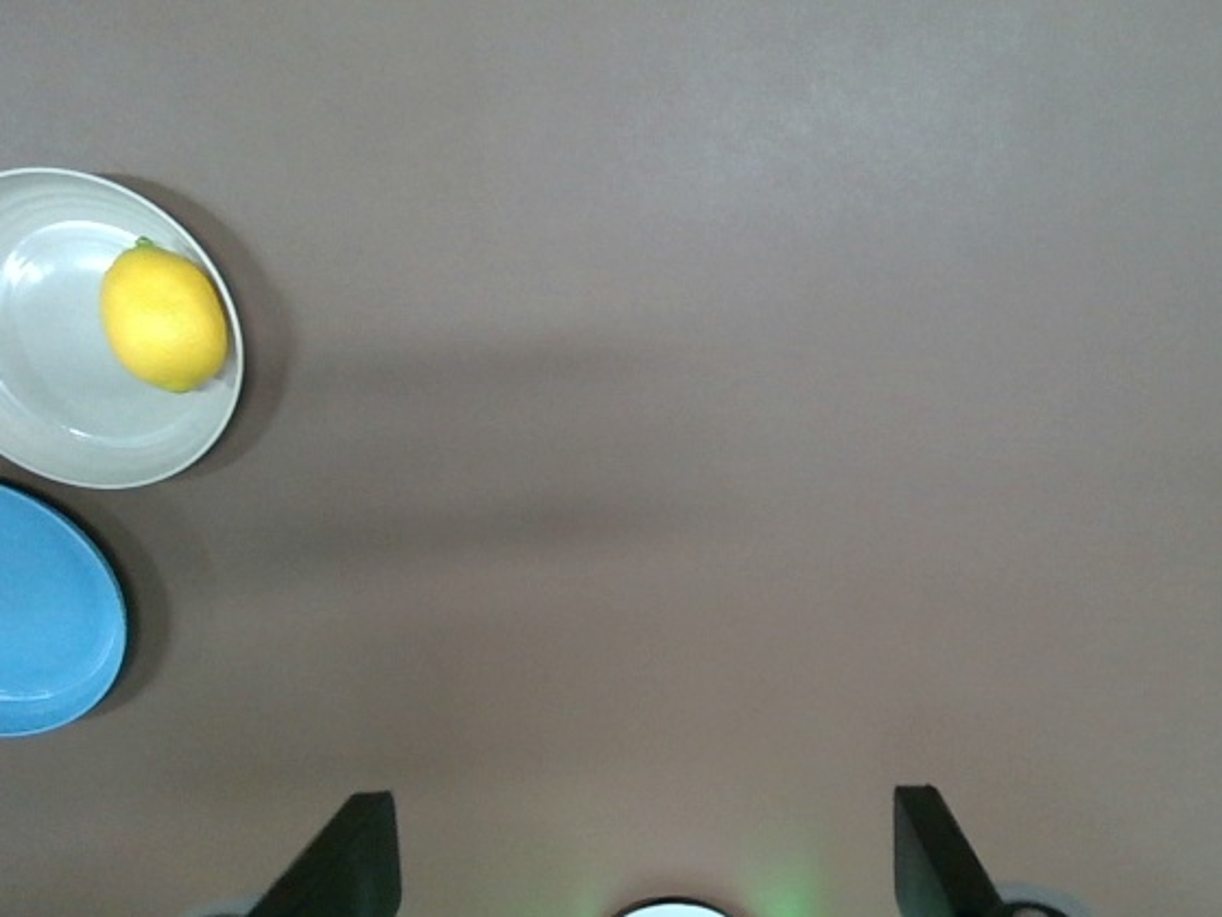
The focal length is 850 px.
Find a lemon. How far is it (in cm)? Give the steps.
Pixel: (162, 313)
Edge pixels: (121, 361), (205, 276)
Size in pixels = sqrt((205 - 121)**2 + (361 - 276)**2) = 120 px
Physical size ~ 6.9 cm
Distance from the camera = focal length * physical size / size in pixels = 850 * 6.9 / 120 = 48.9 cm
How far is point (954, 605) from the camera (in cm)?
62.5
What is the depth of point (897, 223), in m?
0.542
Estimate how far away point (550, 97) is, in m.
0.512
